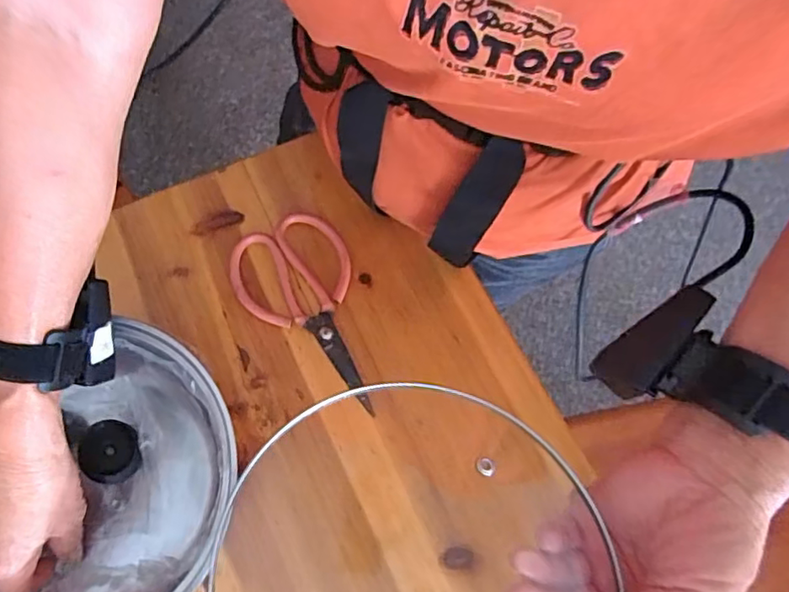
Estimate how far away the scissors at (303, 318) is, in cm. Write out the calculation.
Opposite edges: (238, 240), (362, 387)
Real size across the view ≈ 15.4 cm
Apparent size = √((362 - 238)² + (387 - 240)²) = 192 px
Focal length ≈ 580 px
Distance from the camera = focal length × real size / apparent size = 580 × 15.4 / 192 = 46.5 cm
